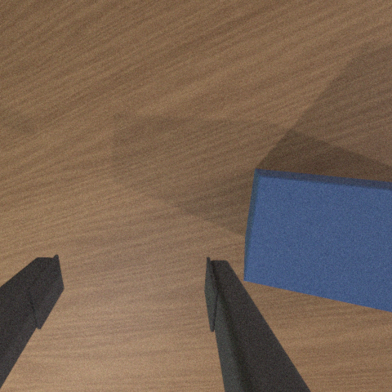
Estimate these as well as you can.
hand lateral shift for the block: 0.094 meters to the right.
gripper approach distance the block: 0.027 meters.
